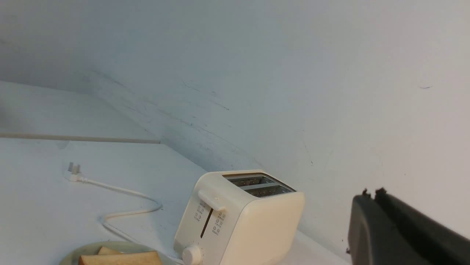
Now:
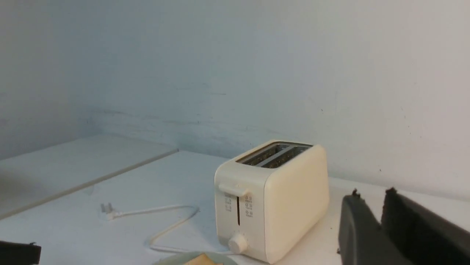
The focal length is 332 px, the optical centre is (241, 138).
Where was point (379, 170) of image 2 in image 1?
[342, 239]
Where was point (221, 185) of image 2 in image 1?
[200, 192]
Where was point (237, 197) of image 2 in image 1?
[211, 209]
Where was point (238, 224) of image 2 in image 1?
[200, 236]
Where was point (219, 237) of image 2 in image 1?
[176, 241]
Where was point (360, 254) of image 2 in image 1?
on the gripper
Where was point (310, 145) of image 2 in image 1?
[294, 190]
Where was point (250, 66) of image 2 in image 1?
[263, 95]
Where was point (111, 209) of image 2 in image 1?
[77, 172]
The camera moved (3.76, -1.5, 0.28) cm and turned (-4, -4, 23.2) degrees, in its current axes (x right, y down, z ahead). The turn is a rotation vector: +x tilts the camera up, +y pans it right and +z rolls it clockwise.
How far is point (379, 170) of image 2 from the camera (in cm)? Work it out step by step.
In image 1: (342, 239)
Lens distortion: small
Corrected for the turn = (342, 239) rotated by (4, 4, -23.2) degrees = (393, 164)
Shift in x = 393 - 379 = 14 px
Pixels from centre = 393 - 241 = 152 px
Depth = (focal length * move right - pixels from centre * move ahead) / shift = (332 * 3.76 - 152 * 0.28) / 14 = (1248.32 - 42.56) / 14 = 1205.76 / 14 = 86.1 cm
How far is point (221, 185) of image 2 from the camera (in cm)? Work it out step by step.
In image 1: (200, 192)
Lens distortion: small
Corrected for the turn = (200, 192) rotated by (4, 4, -23.2) degrees = (243, 176)
Shift in x = 243 - 221 = 22 px
Pixels from centre = 243 - 241 = 2 px
Depth = (focal length * move right - pixels from centre * move ahead) / shift = (332 * 3.76 - 2 * 0.28) / 22 = (1248.32 - 0.56) / 22 = 1247.76 / 22 = 56.7 cm
